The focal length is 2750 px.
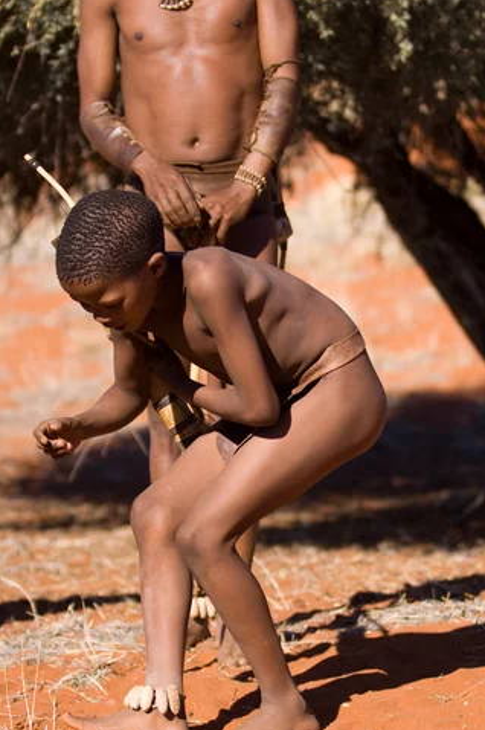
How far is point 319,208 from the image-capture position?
3992 cm

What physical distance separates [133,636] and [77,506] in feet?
37.0

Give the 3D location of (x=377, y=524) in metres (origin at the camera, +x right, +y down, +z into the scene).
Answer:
(0.93, 1.10, 18.92)

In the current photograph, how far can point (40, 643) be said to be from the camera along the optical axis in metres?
9.73

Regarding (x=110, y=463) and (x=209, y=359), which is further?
(x=110, y=463)

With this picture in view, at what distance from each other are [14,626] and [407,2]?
3.33 metres

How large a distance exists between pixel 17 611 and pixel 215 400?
5.80m

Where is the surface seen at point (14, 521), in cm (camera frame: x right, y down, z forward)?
(-166, 114, 2001)

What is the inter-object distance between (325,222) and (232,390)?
105ft

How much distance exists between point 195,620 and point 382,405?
2429mm

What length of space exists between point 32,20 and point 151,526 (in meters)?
5.63

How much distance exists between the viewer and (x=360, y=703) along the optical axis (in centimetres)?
806

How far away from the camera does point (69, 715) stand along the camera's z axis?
7721mm

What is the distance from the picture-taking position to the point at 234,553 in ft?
23.5

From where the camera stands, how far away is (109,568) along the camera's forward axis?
15.9 m

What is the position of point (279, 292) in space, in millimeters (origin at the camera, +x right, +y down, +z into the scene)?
(98, -190, 7218)

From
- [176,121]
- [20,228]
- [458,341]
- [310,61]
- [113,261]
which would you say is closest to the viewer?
[113,261]

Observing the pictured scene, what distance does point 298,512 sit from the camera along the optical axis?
20.3 m

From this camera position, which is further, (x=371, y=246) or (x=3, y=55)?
(x=371, y=246)

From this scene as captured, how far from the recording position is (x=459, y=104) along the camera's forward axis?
46.9 ft

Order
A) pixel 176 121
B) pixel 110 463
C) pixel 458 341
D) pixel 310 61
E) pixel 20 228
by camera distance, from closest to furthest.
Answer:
pixel 176 121
pixel 310 61
pixel 20 228
pixel 110 463
pixel 458 341

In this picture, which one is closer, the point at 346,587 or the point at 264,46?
the point at 264,46

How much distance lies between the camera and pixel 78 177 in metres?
16.5
